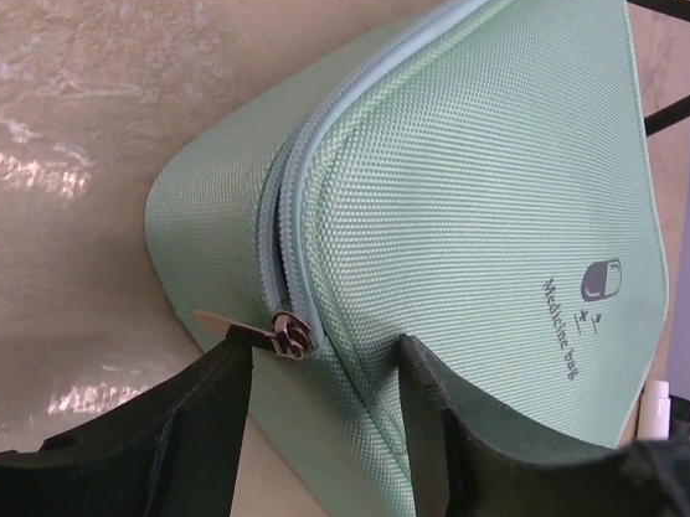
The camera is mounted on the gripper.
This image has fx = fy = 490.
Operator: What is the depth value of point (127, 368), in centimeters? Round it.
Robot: 18
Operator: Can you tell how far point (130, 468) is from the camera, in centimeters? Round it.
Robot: 6
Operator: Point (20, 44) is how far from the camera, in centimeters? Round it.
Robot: 15
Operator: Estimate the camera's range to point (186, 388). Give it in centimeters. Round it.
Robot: 10
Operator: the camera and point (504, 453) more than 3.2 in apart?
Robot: No
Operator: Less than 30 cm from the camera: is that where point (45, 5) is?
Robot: Yes
